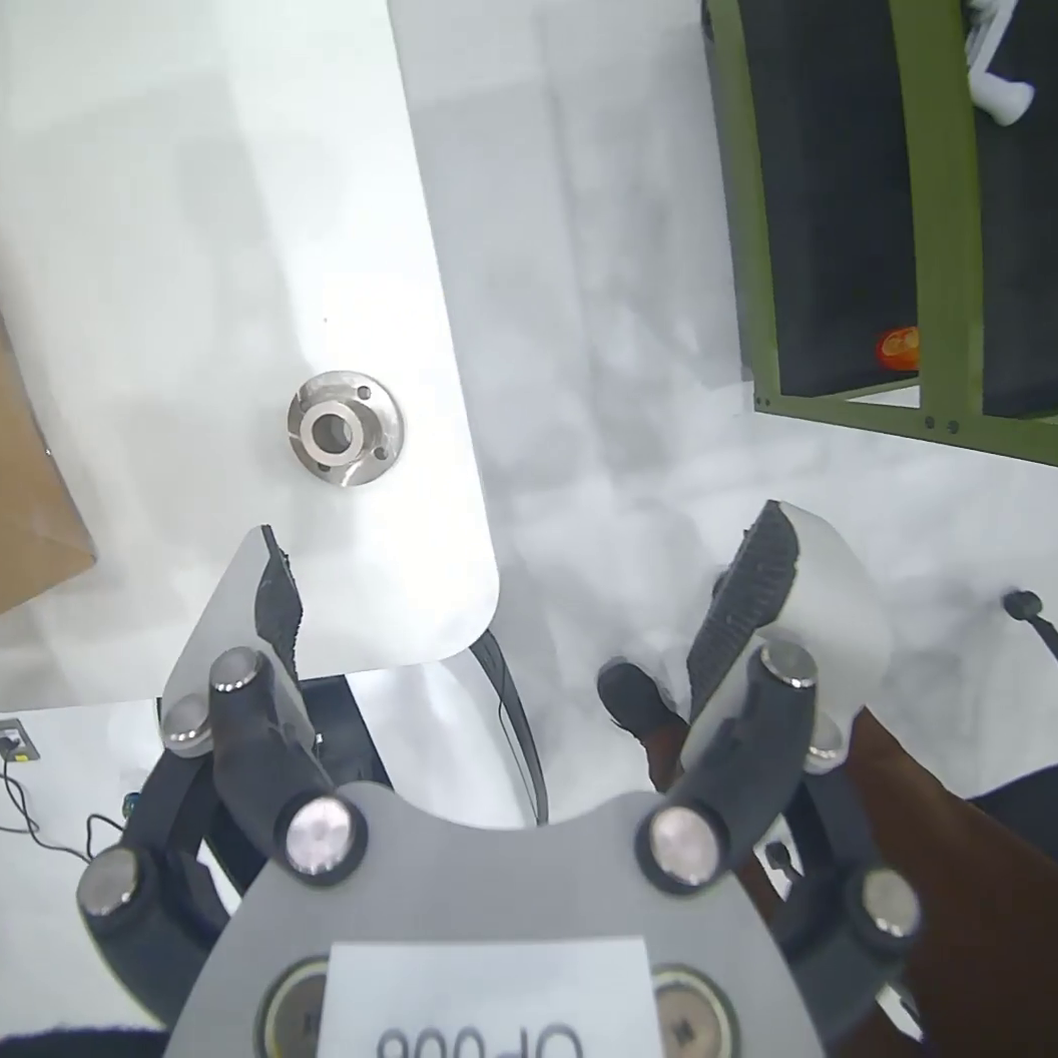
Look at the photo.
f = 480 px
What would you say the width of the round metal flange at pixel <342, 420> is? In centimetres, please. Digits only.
5.4

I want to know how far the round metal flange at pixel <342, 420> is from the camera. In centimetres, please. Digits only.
22.8

